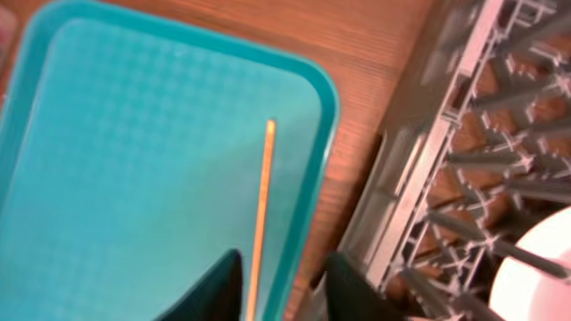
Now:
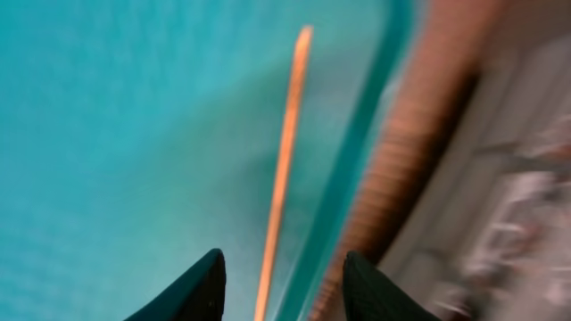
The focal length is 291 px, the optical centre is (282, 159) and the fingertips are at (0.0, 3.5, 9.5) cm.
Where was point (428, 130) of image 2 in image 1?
[352, 179]
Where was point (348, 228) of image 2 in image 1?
[306, 247]
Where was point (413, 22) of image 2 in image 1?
[337, 111]
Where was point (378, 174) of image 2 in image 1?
[323, 210]
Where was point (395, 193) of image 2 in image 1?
[334, 221]
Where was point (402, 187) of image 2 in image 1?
[338, 217]
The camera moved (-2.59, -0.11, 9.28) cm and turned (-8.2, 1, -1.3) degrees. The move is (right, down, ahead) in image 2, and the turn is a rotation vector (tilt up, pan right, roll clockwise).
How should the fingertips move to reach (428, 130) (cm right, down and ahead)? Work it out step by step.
Match in image 1: (352, 179)
Lens distortion: small
With the camera's turn undone = (352, 179) rotated by (8.2, -1, 1.3) degrees = (347, 139)
Shift in x = 347 − 428 = -81 px
Pixels from centre = 347 − 282 = 65 px
Depth = (focal length × move right − pixels from centre × move ahead) ÷ shift = (291 × (-2.59) − 65 × 9.28) ÷ (-81) = (-753.69 − 603.2) ÷ (-81) = -1356.89 ÷ (-81) = 16.8 cm
Right of the camera = (x − centre x) × depth ÷ focal length = (428 − 282) × 16.8 ÷ 291 = 8.4 cm
Down from the camera = (y − centre y) × depth ÷ focal length = (130 − 159) × 16.8 ÷ 291 = -1.7 cm
Offset = (right, down, depth) − fingertips = (8.4, -1.7, 16.8) − (0.0, 3.5, 9.5) = (8.4, -5.2, 7.3) cm
Would closing now pinch that exact spot? no
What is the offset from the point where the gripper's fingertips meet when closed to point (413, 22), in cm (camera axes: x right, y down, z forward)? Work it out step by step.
Match in image 1: (337, 111)
Lens distortion: small
With the camera's turn undone = (337, 111) rotated by (8.2, -1, 1.3) degrees = (335, 68)
Shift in x = 335 − 413 = -78 px
Pixels from centre = 335 − 282 = 53 px
Depth = (focal length × move right − pixels from centre × move ahead) ÷ shift = (291 × (-2.59) − 53 × 9.28) ÷ (-78) = (-753.69 − 491.84) ÷ (-78) = -1245.53 ÷ (-78) = 16.0 cm
Right of the camera = (x − centre x) × depth ÷ focal length = (413 − 282) × 16.0 ÷ 291 = 7.2 cm
Down from the camera = (y − centre y) × depth ÷ focal length = (22 − 159) × 16.0 ÷ 291 = -7.5 cm
Offset = (right, down, depth) − fingertips = (7.2, -7.5, 16.0) − (0.0, 3.5, 9.5) = (7.2, -11.0, 6.5) cm
Would closing now pinch that exact spot? no
